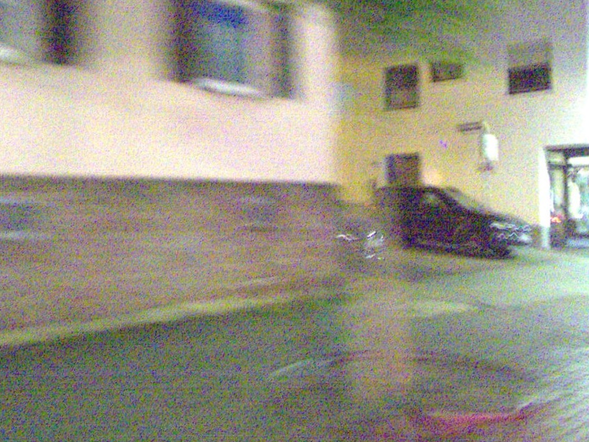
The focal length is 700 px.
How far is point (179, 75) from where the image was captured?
8020 mm

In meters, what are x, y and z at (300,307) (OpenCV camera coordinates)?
(0.06, 1.08, 9.19)

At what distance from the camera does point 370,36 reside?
3.74 m

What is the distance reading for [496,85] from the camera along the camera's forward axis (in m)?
20.5

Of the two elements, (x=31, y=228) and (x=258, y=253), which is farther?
(x=258, y=253)

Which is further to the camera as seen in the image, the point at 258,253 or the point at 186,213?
the point at 258,253

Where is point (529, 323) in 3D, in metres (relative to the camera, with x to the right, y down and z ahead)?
(2.73, 1.16, 8.69)

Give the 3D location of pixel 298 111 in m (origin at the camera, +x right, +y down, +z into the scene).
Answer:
(0.03, -1.47, 9.78)

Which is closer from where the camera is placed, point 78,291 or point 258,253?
point 78,291

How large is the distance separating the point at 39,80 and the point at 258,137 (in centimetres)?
323

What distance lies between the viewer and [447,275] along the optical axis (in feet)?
42.0

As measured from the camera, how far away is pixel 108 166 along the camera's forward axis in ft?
24.0

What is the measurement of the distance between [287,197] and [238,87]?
5.09 ft

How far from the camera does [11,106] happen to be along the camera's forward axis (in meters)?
6.46

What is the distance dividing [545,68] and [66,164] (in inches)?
632

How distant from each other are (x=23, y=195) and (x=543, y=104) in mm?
16286

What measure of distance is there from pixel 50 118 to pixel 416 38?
429 cm

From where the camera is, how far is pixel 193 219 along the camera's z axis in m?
8.16

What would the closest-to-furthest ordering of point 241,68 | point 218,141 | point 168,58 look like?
point 168,58, point 218,141, point 241,68

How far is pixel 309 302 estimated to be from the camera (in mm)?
9649

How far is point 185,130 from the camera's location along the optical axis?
8178mm

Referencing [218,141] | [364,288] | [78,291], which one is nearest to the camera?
[78,291]

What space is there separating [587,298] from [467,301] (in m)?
1.98
